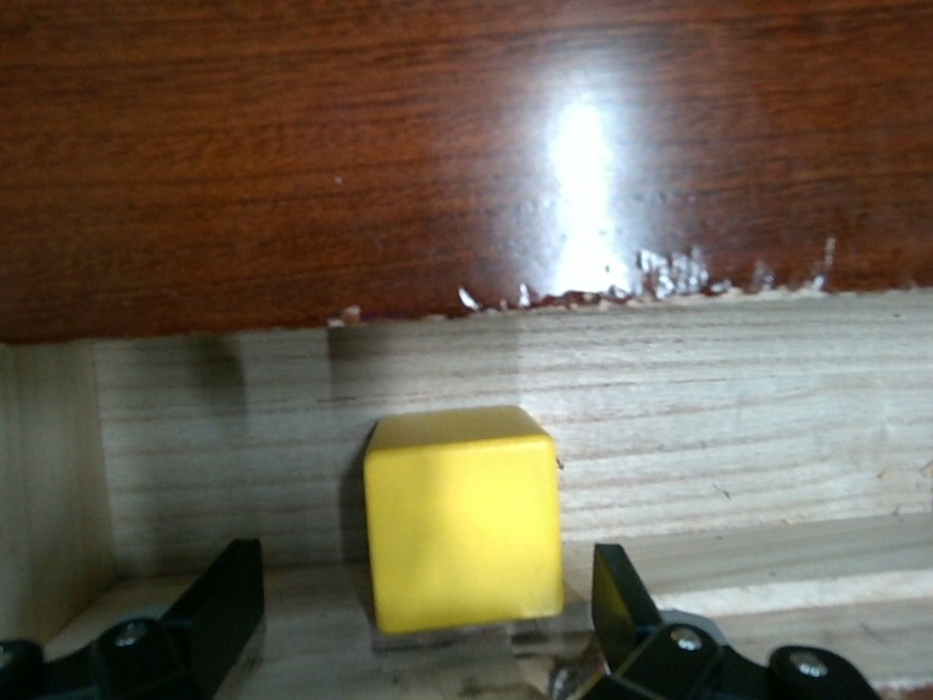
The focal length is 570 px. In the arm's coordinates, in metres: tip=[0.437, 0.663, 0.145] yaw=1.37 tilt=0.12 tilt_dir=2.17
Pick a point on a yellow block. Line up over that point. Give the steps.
Yellow block: pixel (462, 514)
Spot straight below the gripper: (433, 557)
Error right in the picture: about 0.008 m
Error up in the picture: about 0.017 m
Picture right, in the arm's axes = (cos(yaw), sin(yaw)) = (cos(1.37), sin(1.37)) = (0.199, 0.980)
Picture up, in the arm's axes = (-sin(yaw), cos(yaw)) = (-0.980, 0.199)
Move = error right * picture right + error up * picture up = 0.008 * (0.199, 0.980) + 0.017 * (-0.980, 0.199) = (-0.015, 0.011) m
New position = tip + move = (0.437, 0.663) + (-0.015, 0.011) = (0.422, 0.674) m
Distance to move = sqrt((-0.015)^2 + 0.011^2) = 0.019 m
Lined up to begin with (within 0.02 m)? 0.019 < 0.02, so yes
